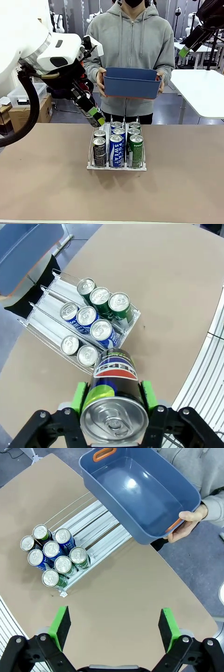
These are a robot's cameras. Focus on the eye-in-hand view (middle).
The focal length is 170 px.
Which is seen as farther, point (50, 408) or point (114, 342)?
point (50, 408)

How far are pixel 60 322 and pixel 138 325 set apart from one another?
0.269 meters

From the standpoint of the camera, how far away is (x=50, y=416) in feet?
0.324

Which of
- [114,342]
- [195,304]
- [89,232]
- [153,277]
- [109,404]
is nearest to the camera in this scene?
[109,404]

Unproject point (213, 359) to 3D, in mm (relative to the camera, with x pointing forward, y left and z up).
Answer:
(560, -387, -90)

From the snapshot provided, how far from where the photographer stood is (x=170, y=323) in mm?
502

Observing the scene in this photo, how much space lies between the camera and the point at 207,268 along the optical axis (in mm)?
527

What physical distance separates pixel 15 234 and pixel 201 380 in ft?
2.788

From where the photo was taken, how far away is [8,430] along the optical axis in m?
0.508

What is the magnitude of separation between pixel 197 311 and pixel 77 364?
1.397ft

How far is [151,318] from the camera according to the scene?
0.518 m

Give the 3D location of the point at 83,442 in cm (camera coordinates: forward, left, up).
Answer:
(7.8, 1.6, -5.7)

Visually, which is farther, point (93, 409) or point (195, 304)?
point (195, 304)

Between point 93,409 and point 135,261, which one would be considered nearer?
point 93,409

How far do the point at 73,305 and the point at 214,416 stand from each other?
0.623 metres

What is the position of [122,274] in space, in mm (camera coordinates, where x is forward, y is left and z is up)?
(584, -36, 223)

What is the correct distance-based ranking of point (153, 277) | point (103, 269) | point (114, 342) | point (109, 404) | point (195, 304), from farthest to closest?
point (103, 269) > point (153, 277) > point (195, 304) > point (114, 342) > point (109, 404)

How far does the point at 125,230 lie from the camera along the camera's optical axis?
0.651 m

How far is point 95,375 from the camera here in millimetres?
142

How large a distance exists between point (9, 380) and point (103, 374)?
1.975 feet

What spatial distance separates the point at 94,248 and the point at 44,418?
703 mm

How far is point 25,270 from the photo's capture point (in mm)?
386

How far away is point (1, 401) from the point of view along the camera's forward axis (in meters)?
0.546
